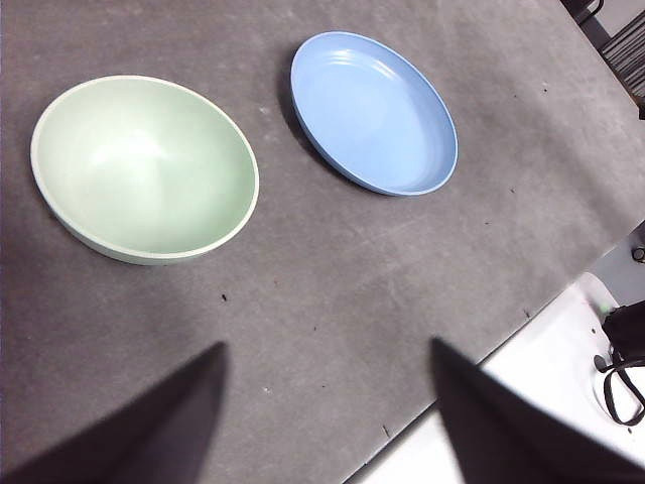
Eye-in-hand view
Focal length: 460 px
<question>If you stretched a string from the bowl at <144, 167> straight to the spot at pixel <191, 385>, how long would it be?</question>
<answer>10.9 in.</answer>
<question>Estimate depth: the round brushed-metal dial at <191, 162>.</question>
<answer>Not visible.</answer>
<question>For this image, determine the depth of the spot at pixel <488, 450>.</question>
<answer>3.4 in.</answer>
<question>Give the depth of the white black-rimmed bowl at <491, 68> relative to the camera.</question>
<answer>Can't see any white black-rimmed bowl.</answer>
